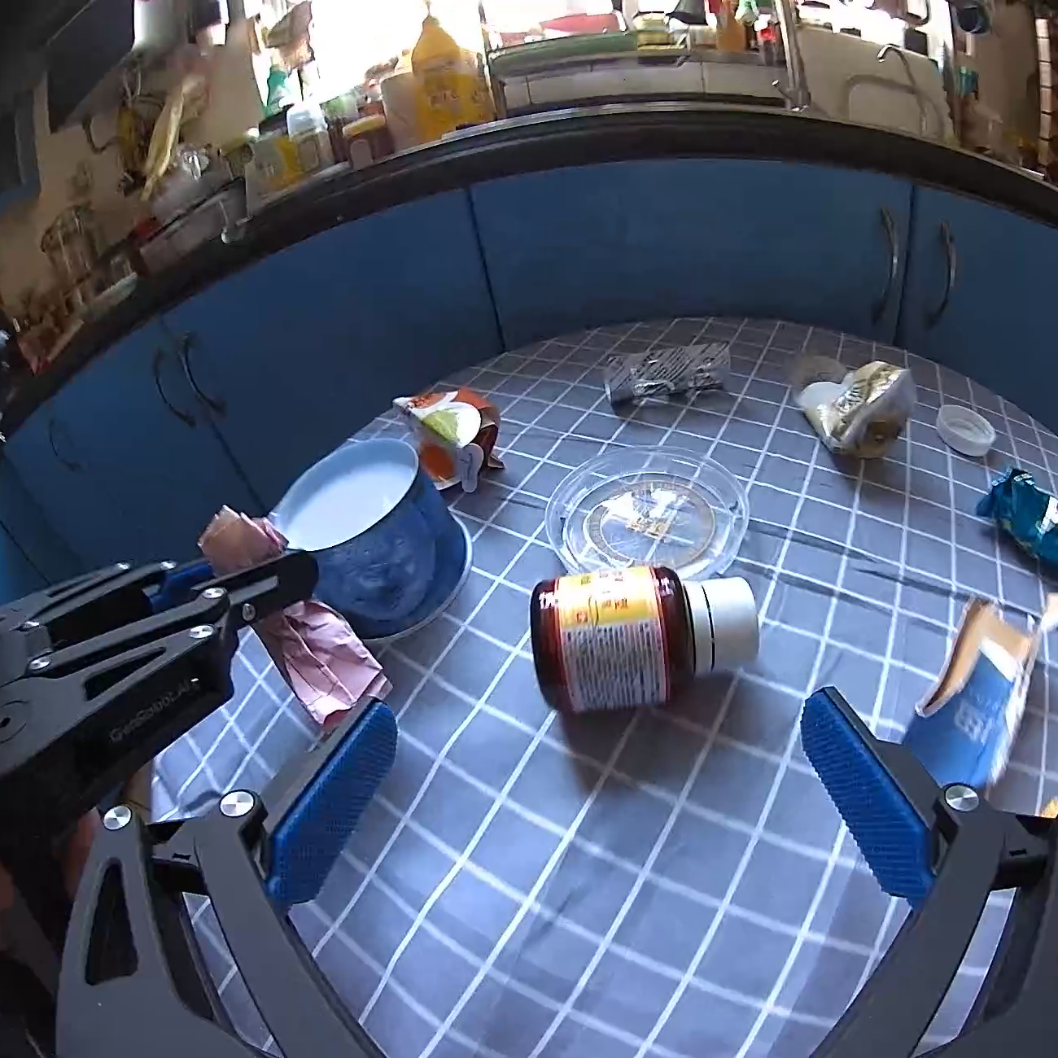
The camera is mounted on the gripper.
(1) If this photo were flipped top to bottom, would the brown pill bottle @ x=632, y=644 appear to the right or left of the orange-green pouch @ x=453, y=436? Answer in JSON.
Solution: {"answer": "right"}
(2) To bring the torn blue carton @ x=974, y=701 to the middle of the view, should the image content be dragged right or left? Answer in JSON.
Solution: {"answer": "left"}
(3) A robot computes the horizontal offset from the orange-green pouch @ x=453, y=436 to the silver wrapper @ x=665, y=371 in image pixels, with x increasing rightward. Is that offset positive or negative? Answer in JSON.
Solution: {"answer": "positive"}
